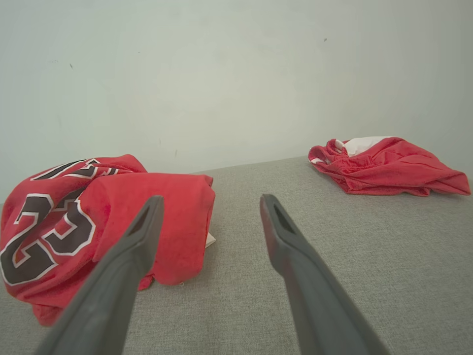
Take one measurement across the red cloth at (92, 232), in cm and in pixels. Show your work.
Real size: about 18.3 cm
Opposite edges: (0, 262), (214, 193)
Size in pixels = sqrt((214 - 0)^2 + (262 - 193)^2) = 225 px
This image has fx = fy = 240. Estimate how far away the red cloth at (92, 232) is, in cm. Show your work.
Depth = focal length * real size / size in pixels = 240 * 18.3 / 225 = 19.5 cm
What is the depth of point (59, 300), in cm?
20.6
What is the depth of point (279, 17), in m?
0.508
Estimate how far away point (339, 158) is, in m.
0.327
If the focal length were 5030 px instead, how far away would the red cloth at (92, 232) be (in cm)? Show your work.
Depth = focal length * real size / size in pixels = 5030 * 18.3 / 225 = 409.1 cm
